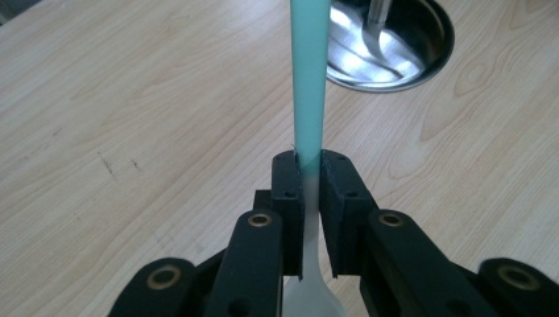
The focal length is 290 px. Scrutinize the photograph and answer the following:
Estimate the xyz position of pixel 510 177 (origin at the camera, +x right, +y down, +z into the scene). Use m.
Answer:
(0.175, 0.014, 0.215)

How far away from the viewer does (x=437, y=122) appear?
240 mm

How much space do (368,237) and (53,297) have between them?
0.26 meters

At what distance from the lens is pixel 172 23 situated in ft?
1.07

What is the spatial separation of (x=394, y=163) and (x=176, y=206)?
0.18m

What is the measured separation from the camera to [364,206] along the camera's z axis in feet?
0.25

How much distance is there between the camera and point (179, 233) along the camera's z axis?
22.8cm

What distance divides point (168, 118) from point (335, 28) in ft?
0.62

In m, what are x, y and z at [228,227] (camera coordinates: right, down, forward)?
(-0.040, 0.054, 0.225)

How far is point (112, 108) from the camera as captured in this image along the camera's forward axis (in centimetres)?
28.7

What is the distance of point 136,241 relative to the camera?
22.9cm

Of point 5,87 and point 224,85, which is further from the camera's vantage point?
point 5,87

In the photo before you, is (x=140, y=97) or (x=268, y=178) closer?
(x=268, y=178)

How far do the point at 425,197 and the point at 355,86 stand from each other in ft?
0.37

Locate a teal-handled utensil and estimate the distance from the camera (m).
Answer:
(310, 85), 0.085 m

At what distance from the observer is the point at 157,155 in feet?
0.85

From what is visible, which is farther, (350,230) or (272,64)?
(272,64)

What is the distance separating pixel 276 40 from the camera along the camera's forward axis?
29.9cm
